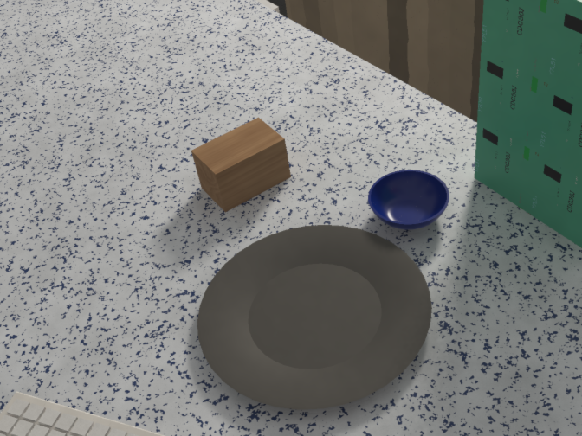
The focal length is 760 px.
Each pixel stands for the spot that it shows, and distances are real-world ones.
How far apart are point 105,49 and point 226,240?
538 mm

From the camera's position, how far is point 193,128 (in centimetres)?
110.5

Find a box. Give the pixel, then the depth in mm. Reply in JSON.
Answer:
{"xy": [574, 108], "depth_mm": 751}

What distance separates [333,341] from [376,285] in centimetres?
8.7

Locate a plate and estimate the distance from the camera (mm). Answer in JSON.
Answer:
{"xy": [314, 317], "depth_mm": 820}

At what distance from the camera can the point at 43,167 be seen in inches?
42.57

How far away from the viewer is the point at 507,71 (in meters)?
0.807

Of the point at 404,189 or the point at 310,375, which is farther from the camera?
the point at 404,189

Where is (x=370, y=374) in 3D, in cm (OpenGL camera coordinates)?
(7.9, -15.5, -74.9)

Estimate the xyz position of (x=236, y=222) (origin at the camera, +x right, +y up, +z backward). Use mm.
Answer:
(-68, -6, -949)

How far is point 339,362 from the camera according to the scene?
2.536 feet

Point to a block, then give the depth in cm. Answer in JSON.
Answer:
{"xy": [242, 163], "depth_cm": 93.7}

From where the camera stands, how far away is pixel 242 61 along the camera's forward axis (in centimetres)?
122.0

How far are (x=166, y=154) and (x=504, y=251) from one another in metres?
0.484

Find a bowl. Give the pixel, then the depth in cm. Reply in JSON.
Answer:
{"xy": [409, 199], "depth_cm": 93.4}

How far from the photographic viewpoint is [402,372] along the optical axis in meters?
0.743

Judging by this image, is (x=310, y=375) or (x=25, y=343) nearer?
(x=310, y=375)

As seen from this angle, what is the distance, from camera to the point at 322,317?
2.683 feet

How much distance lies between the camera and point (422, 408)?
72.7 centimetres

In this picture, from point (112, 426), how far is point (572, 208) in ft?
1.756
